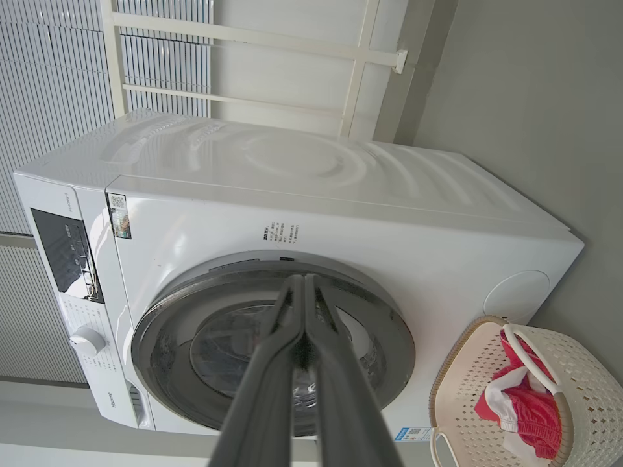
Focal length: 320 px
Figure out whether the spot at pixel 318,20 or the spot at pixel 437,362 is nearer the camera.
=> the spot at pixel 437,362
Figure out whether the spot at pixel 72,251 or the spot at pixel 549,286 is nearer the camera.
=> the spot at pixel 72,251
How far does the camera sit from the spot at pixel 7,281?
=> 61.5 inches
Depth-wise, the spot at pixel 551,58 or the spot at pixel 476,255: which comes first?
=> the spot at pixel 476,255
how far apart the spot at pixel 72,251 and the spot at pixel 549,286
=> 29.3 inches
What's the length of the vector from the spot at pixel 437,362 to the spot at pixel 318,20?
=> 49.7 inches
